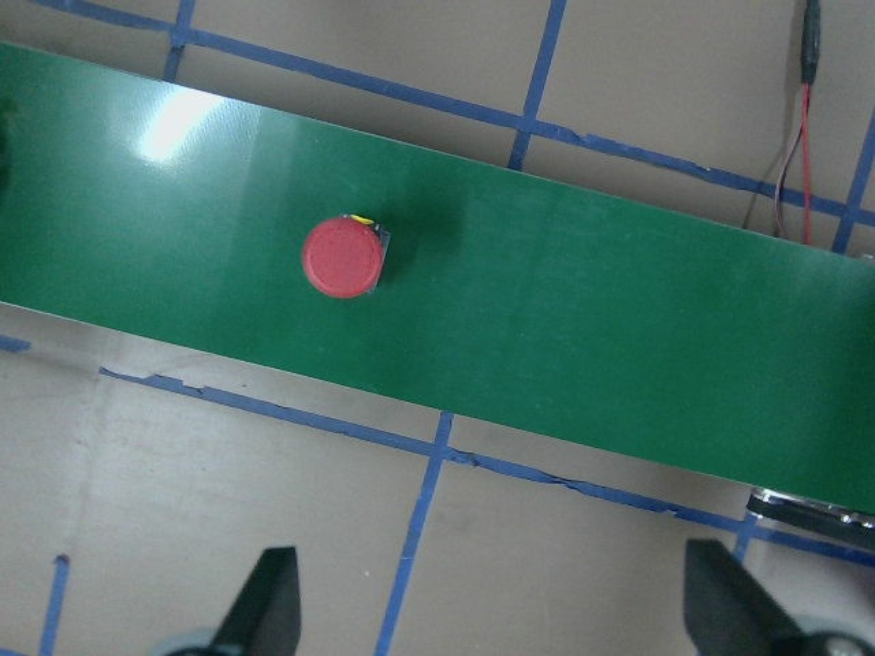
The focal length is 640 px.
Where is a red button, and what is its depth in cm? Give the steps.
Pixel: (342, 256)
Endpoints: (342, 216), (342, 297)
Span in pixels = 297 − 216 = 81 px
Real span ≈ 3.9 cm
Depth = focal length × real span ÷ span in pixels = 640 × 3.9 ÷ 81 = 30.8 cm
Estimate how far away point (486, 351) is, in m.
0.380
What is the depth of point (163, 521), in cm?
46.8
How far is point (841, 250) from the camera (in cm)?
44.6
